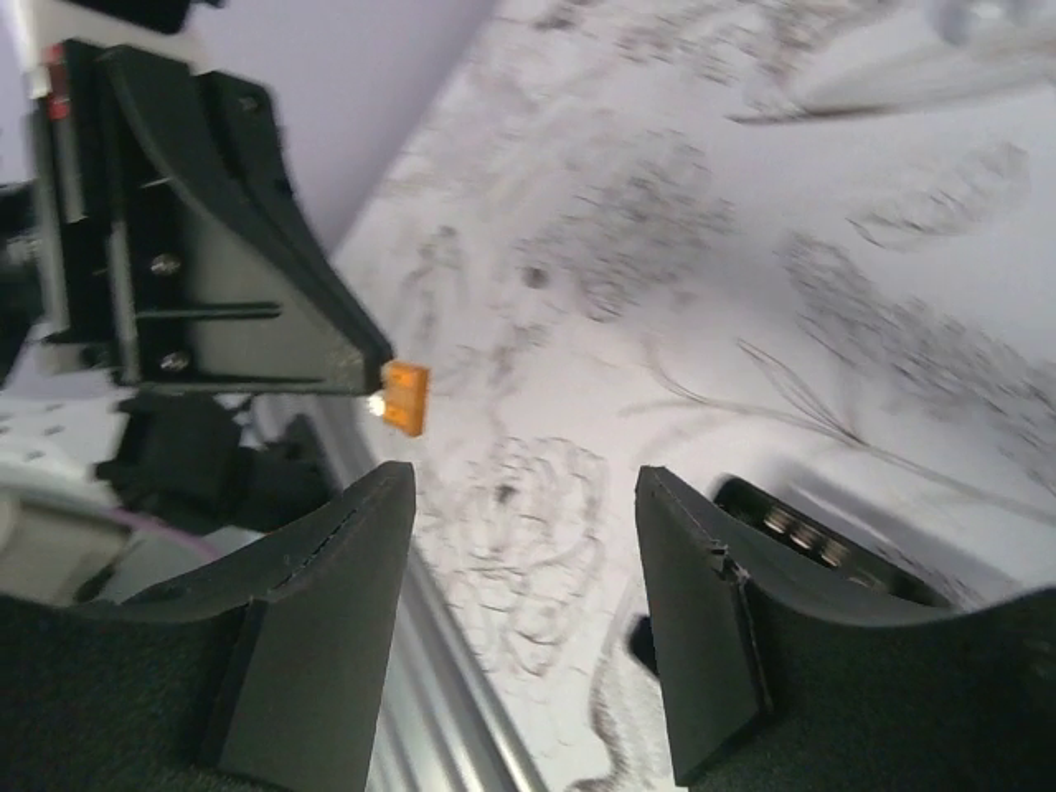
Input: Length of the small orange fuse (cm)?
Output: 1.9 cm or so.
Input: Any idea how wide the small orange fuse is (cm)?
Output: It measures about 1.3 cm.
